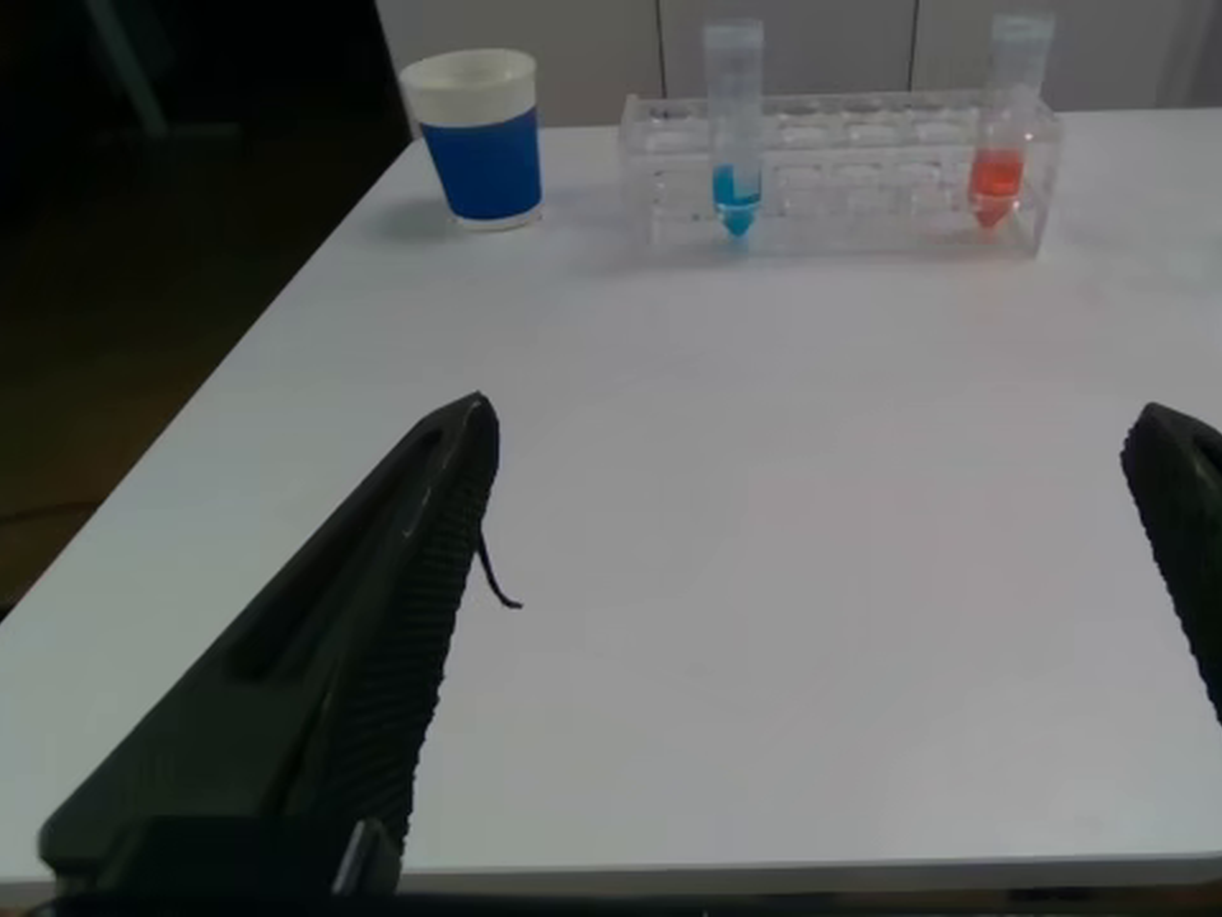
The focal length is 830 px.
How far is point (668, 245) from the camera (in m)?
0.492
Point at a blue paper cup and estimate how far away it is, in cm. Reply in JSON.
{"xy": [469, 87], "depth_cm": 45.7}
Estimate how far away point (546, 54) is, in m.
1.224
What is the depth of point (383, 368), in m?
0.408
